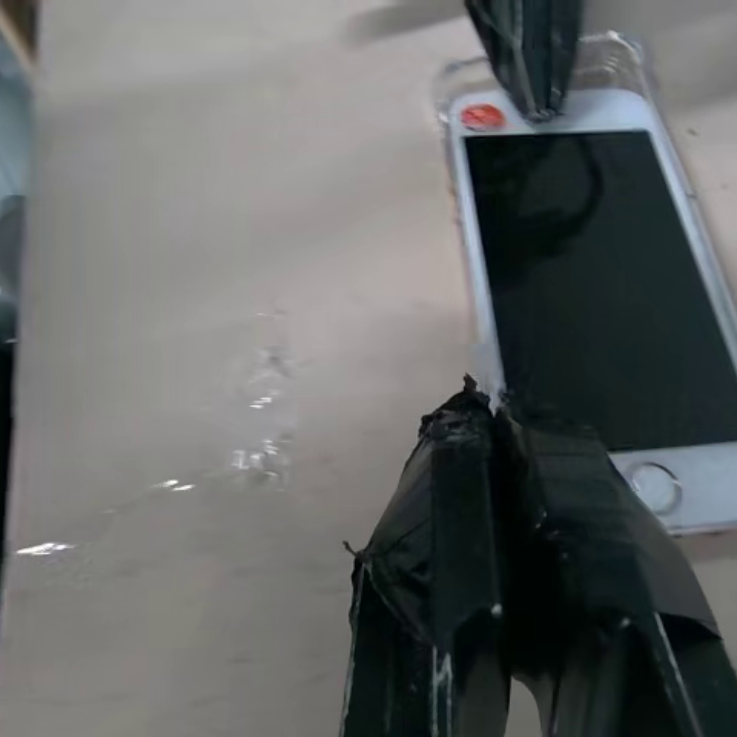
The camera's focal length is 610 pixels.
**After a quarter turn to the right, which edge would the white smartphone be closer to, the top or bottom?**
Bottom

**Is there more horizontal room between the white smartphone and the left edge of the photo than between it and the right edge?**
Yes

